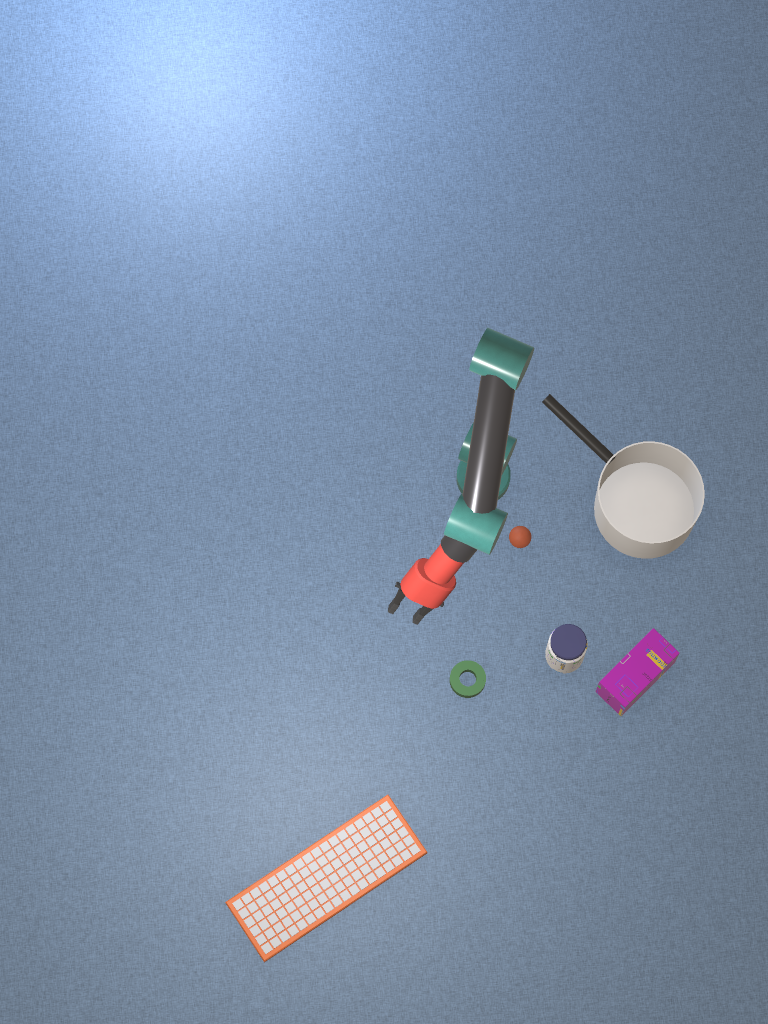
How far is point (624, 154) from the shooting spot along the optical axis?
525.0 centimetres

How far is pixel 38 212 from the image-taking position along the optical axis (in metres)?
5.201

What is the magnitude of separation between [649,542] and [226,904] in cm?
102.6

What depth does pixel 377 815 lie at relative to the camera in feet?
15.891

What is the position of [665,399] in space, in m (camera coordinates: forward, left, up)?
(5.102, -0.545, 0.218)

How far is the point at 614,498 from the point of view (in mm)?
5038

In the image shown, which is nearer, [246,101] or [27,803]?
[27,803]

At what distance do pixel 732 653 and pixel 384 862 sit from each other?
767 mm

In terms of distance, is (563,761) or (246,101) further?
(246,101)

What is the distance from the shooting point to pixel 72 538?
16.431 feet

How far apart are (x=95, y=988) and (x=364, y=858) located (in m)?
0.540

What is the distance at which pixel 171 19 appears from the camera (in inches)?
209.69

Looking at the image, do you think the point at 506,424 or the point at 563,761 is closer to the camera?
the point at 506,424

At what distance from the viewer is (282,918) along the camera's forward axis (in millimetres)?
4790

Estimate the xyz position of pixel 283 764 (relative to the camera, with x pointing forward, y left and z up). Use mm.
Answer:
(4886, 186, -469)

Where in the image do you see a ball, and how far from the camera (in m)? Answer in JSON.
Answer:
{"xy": [520, 537], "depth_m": 4.975}

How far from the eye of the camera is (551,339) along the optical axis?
5135 mm

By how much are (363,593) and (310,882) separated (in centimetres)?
55.9
